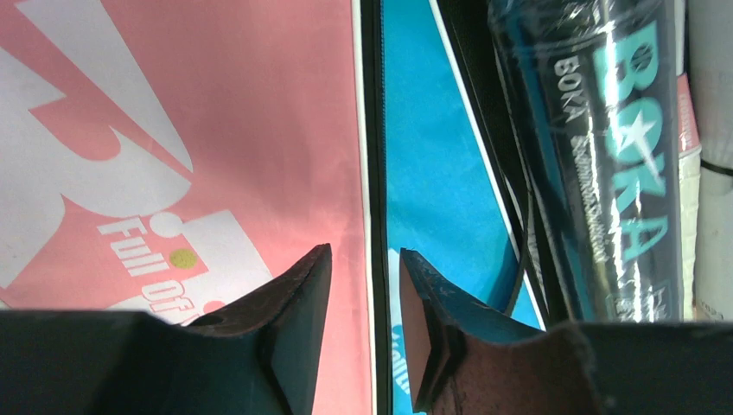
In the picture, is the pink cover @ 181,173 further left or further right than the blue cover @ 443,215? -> left
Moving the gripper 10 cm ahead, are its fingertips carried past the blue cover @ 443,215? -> Yes
